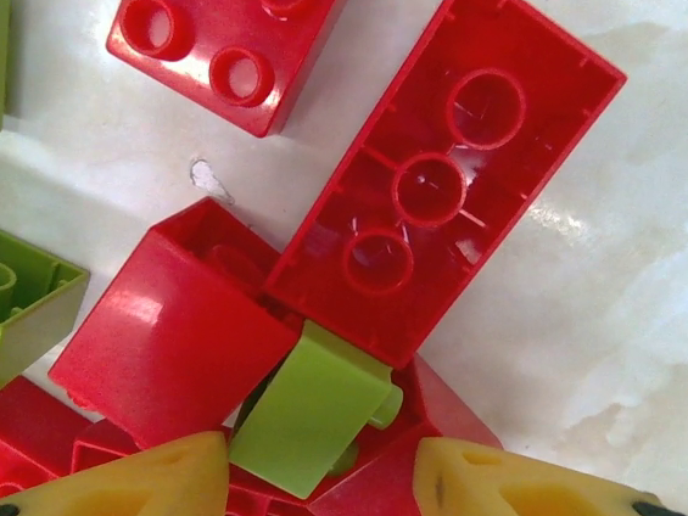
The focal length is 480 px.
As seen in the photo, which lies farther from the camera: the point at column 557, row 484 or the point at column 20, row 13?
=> The point at column 20, row 13
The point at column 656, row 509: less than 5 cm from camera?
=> No
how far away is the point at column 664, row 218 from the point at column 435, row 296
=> 5.9 cm
